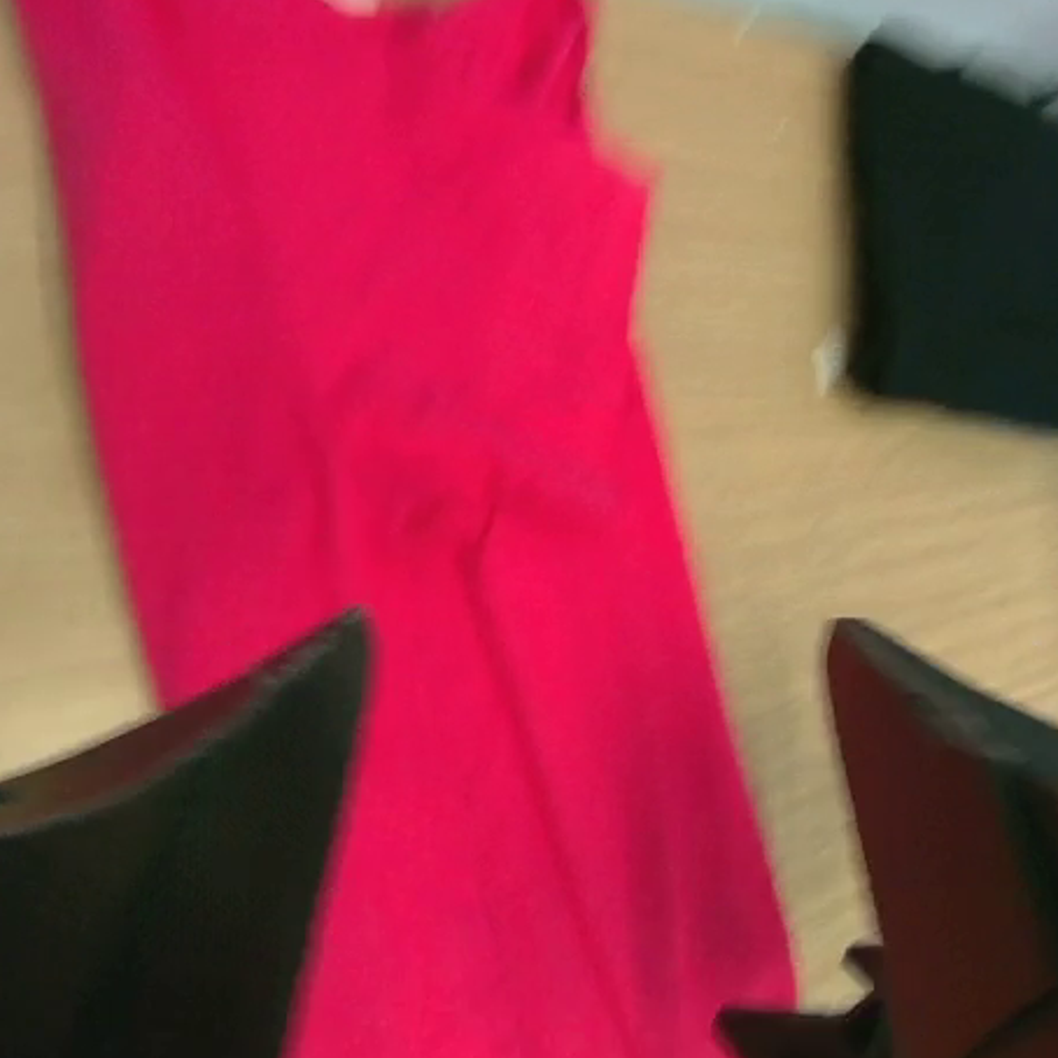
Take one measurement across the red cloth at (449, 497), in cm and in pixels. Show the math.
Real size ~ 23.1 cm
Endpoints: (125, 558), (659, 459)
Apparent size = sqrt((659 - 125)**2 + (558 - 459)**2) = 543 px
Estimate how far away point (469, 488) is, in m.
0.378
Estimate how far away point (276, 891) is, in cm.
10.4
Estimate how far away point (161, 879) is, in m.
0.077
